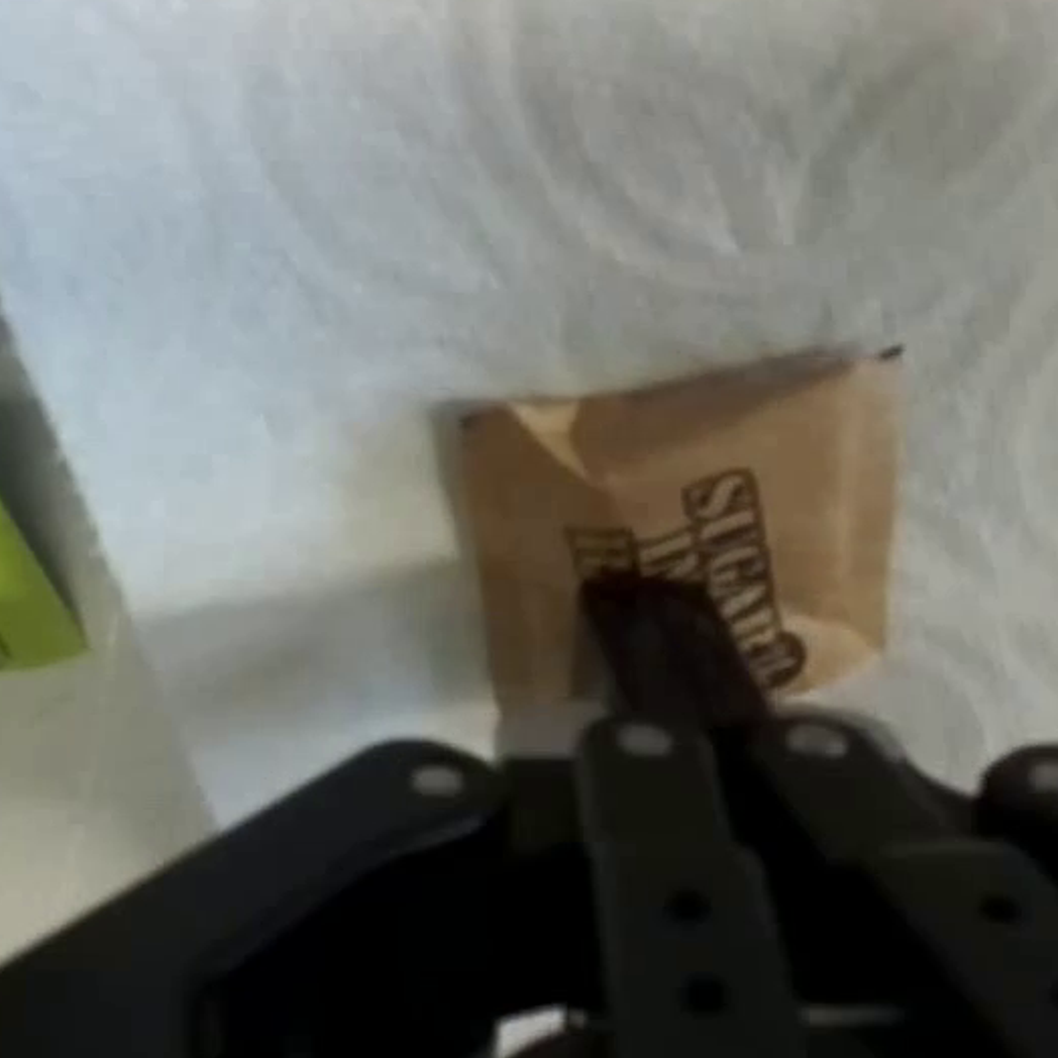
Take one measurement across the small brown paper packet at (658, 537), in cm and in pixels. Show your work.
Real size ≈ 4.6 cm
Endpoints: (476, 550), (891, 522)
Apparent size = √((891 − 476)² + (550 − 522)²) = 416 px
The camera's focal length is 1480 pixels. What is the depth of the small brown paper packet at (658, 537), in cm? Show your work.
Distance from the camera = focal length × real size ÷ apparent size = 1480 × 4.6 ÷ 416 = 16.4 cm
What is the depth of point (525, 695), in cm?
17.8
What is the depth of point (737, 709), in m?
0.137
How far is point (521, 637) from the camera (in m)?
0.173
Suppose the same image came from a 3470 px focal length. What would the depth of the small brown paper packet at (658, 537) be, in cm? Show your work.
Distance from the camera = focal length × real size ÷ apparent size = 3470 × 4.6 ÷ 416 = 38.4 cm
